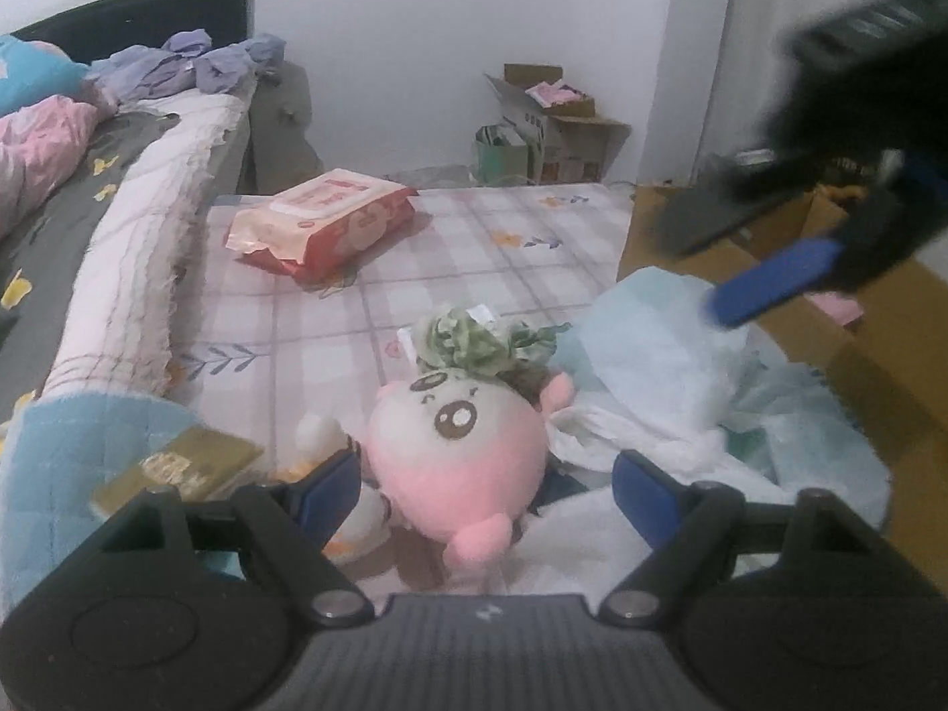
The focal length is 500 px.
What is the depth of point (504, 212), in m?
0.599
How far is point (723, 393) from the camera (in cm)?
20.3
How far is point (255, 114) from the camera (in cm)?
159.2
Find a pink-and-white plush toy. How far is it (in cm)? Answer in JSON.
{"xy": [457, 447], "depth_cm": 21.3}
